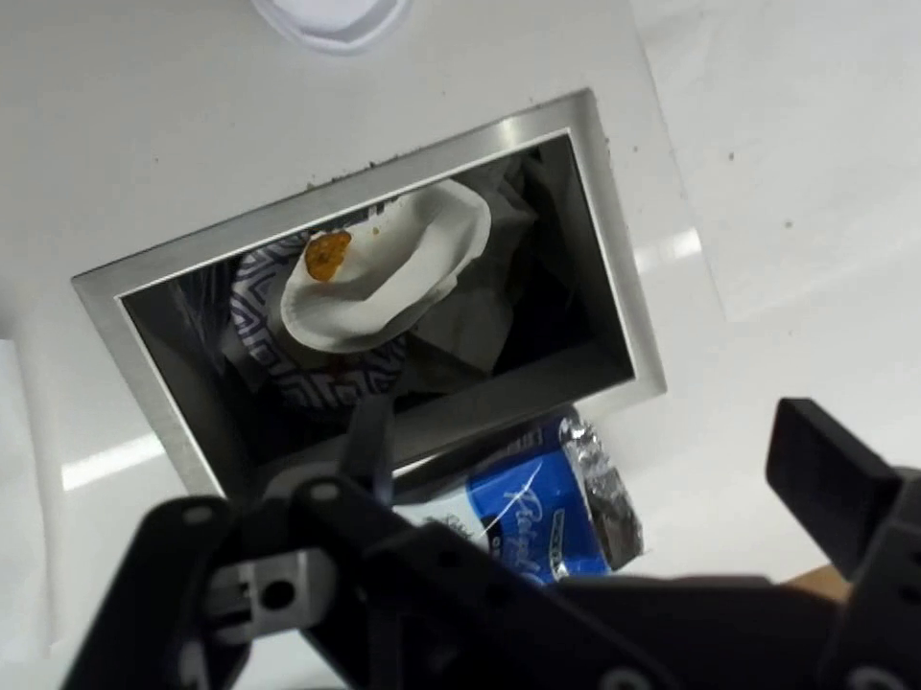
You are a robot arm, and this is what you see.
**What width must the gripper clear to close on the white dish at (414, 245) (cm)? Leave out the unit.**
9.0

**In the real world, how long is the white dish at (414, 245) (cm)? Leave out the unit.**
17.9

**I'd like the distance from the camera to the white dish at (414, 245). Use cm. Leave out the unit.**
51.3

